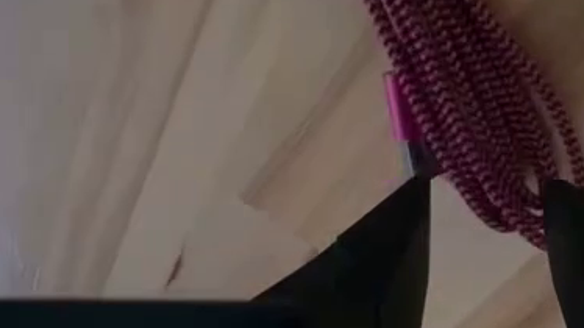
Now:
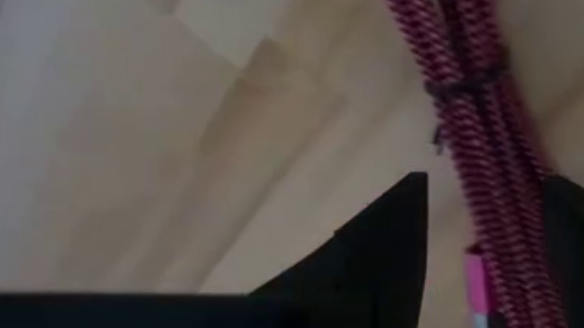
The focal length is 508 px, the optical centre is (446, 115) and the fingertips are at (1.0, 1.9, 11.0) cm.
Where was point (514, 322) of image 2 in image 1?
[446, 163]
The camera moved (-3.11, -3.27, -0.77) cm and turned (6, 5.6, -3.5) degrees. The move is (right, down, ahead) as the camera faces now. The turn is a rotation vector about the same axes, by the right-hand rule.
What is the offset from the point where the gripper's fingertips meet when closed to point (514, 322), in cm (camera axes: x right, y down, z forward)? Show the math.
Match in image 1: (446, 163)
Lens distortion: small
Corrected for the turn = (446, 163) rotated by (-6, -5.6, 3.5) degrees = (391, 216)
Shift in x = 391 - 514 = -123 px
Pixels from centre = 391 - 446 = -55 px
Depth = (focal length * move right - pixels from centre * move ahead) / shift = (508 * (-3.11) - (-55) * (-0.77)) / (-123) = (-1579.88 - 42.35) / (-123) = -1622.23 / (-123) = 13.2 cm
Right of the camera = (x - centre x) * depth / focal length = (514 - 446) * 13.2 / 508 = 1.8 cm
Down from the camera = (y - centre y) * depth / focal length = (322 - 115) * 13.2 / 508 = 5.4 cm
From the fingertips = (right, down, depth) - fingertips = (1.8, 5.4, 13.2) - (1.0, 1.9, 11.0) = (0.8, 3.5, 2.2) cm
Between the fingers? no
